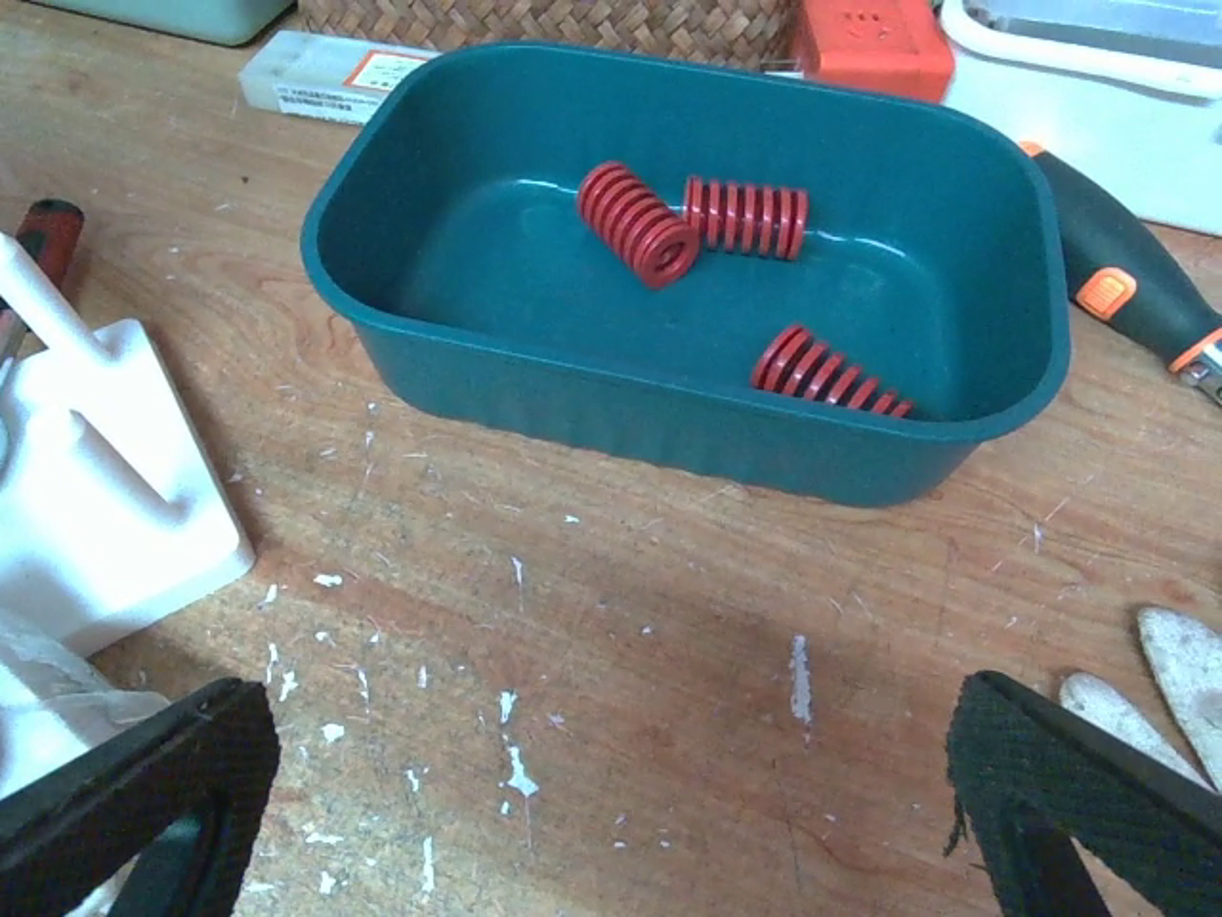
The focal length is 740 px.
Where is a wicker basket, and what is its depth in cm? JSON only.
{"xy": [739, 33], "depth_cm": 34.1}
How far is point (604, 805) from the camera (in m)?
0.209
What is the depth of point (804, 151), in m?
0.307
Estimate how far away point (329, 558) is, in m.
0.248
